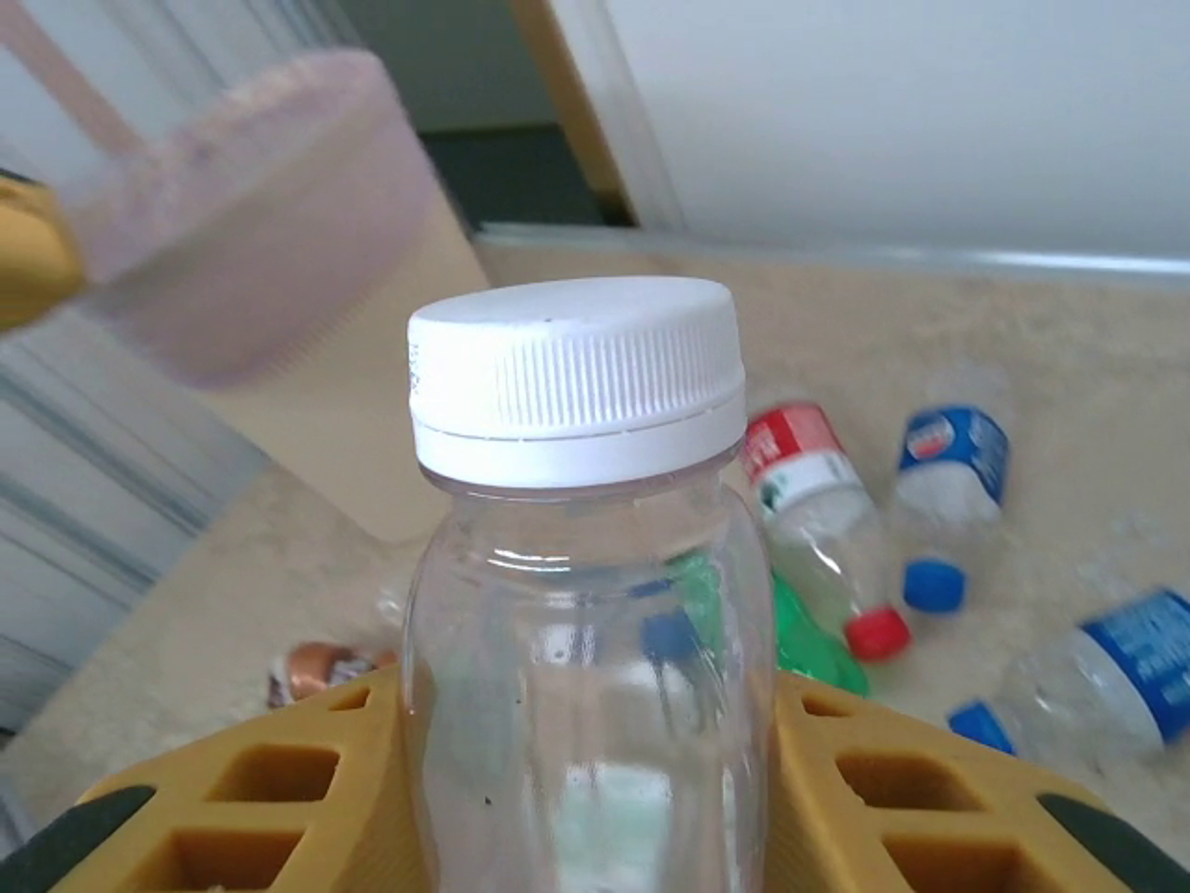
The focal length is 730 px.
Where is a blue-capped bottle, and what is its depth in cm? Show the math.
Location: (949, 497)
Edges: (897, 479), (1002, 495)
Span in the image = sqrt((1002 - 897)^2 + (495 - 479)^2) = 106 px
Real span: about 5.6 cm
Distance = focal length * real span / span in the image = 730 * 5.6 / 106 = 38.6 cm
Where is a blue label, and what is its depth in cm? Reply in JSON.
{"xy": [964, 436], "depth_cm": 40.8}
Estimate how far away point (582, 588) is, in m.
0.075
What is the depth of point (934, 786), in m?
0.066
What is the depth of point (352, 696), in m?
0.081
